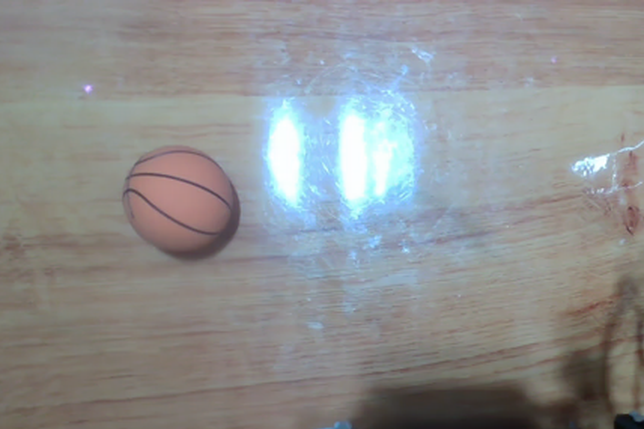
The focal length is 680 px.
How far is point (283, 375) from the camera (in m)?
0.429
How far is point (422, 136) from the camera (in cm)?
42.5
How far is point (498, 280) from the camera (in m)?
0.427
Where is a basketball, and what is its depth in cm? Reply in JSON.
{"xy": [179, 193], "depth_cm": 37.1}
